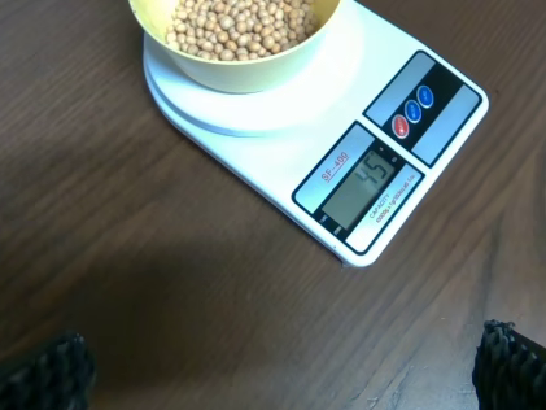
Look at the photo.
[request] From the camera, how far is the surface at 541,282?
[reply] About 24.7 cm
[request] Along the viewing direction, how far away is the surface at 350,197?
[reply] About 24.9 cm
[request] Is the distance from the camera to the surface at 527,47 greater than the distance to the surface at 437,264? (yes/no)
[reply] Yes
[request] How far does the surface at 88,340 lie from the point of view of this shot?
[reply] About 24.2 cm
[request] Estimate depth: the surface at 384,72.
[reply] About 27.5 cm
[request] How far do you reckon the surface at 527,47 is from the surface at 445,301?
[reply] About 20.6 cm
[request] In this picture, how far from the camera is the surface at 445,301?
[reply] About 24.4 cm
